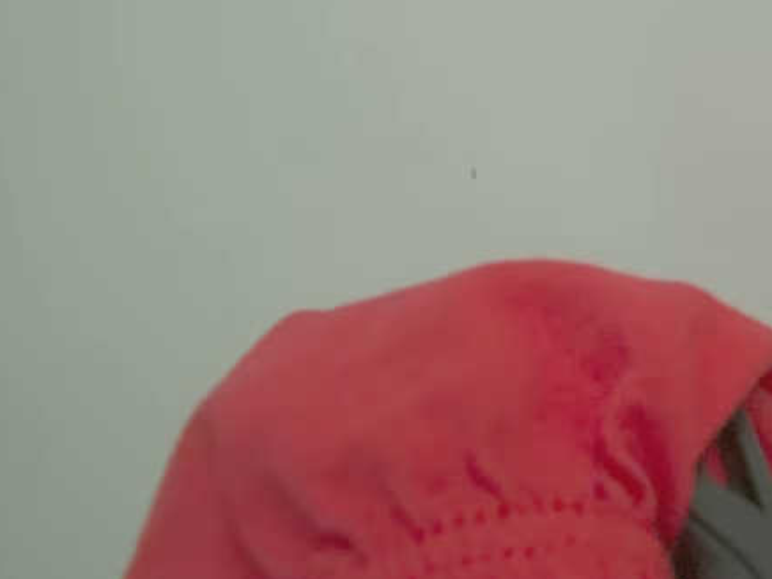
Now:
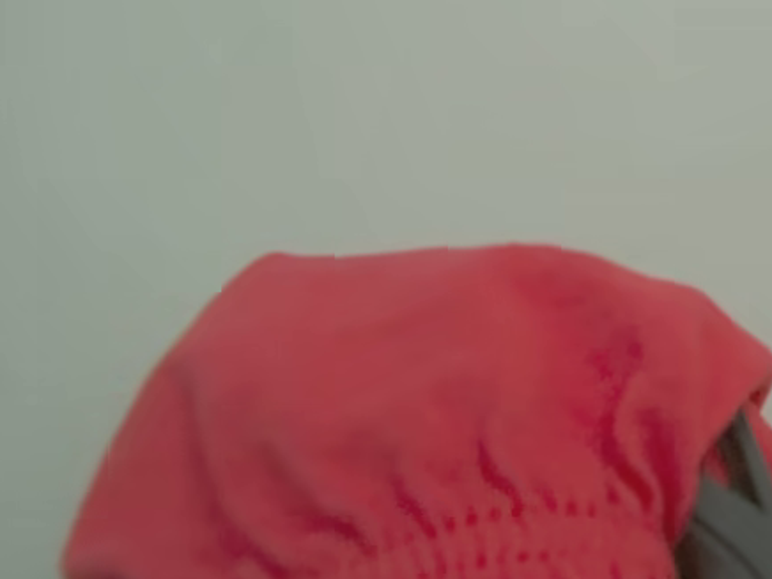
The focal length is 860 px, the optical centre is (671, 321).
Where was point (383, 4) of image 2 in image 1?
[683, 74]
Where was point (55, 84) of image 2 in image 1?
[485, 181]
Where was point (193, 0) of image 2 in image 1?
[561, 103]
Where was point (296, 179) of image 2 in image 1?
[644, 214]
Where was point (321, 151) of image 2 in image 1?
[657, 190]
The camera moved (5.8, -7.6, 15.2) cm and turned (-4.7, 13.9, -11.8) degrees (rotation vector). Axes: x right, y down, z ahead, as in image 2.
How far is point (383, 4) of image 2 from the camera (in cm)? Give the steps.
Match in image 1: (683, 74)
Lens distortion: small
Without the rotation = (683, 74) rotated by (4.7, -13.9, 11.8) degrees = (531, -24)
Disparity in x = 531 - 383 = 148 px
Pixels from centre = 531 - 671 = -140 px
Depth = (focal length * move right - pixels from centre * move ahead) / disparity = (860 * 5.8 - (-140) * 15.2) / 148 = (4988 - (-2128)) / 148 = 7116 / 148 = 48.1 cm
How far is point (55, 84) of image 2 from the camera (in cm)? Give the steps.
Match in image 1: (485, 181)
Lens distortion: too large to triangulate
Depth by eye ≈ 43.9 cm
